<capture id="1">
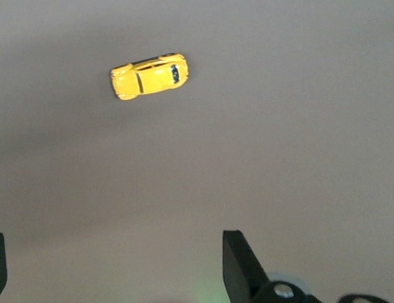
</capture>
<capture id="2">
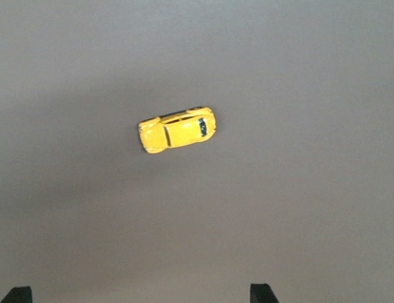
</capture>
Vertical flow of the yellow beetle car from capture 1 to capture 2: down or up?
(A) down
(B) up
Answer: A
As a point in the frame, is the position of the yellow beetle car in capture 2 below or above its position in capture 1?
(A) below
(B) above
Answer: A
